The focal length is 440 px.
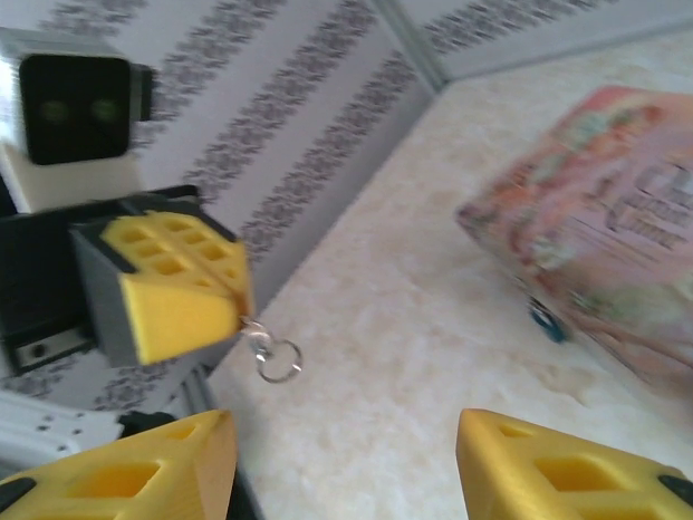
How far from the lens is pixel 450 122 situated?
0.741 m

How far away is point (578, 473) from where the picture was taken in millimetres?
71

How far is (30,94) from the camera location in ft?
0.488

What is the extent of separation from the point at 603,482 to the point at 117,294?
146 millimetres

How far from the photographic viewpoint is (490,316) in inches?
16.73

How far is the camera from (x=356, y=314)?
0.573 metres

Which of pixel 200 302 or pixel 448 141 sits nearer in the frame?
pixel 200 302

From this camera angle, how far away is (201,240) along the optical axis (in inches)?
6.90

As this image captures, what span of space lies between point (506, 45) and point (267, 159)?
448 millimetres

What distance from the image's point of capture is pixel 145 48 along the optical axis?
0.669 metres

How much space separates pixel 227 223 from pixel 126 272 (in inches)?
25.61

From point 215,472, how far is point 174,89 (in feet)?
2.414

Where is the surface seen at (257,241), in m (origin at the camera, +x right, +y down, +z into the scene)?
(-0.164, -0.033, 0.808)

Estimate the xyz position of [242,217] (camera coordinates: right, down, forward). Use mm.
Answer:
(-186, -77, 788)

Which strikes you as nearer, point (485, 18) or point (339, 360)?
point (339, 360)

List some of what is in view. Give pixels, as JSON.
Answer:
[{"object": "padlock", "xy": [542, 318]}]

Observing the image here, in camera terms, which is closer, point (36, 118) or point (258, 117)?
point (36, 118)

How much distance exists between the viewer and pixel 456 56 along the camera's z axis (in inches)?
32.57
